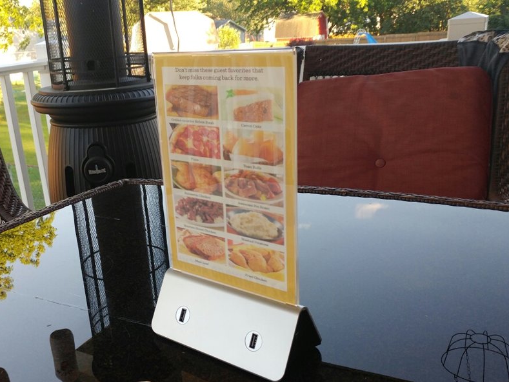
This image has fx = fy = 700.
(1) how far away is pixel column 424, row 313 from the camera in this shot
In centimetres, please. Leave out the unit.
Solution: 73.1
(2) What's the range from the camera to the laminated menu card, in centimetres? Leave out the unit.
Solution: 66.3
(3) what's the real distance the laminated menu card at column 229, row 165 to the menu stand at column 232, row 323
In centimetres, please. Leave out the unit.
Solution: 15.8
(4) How far does the camera sit from the menu stand, in centimetres? Leave out the unit.
Solution: 69.5
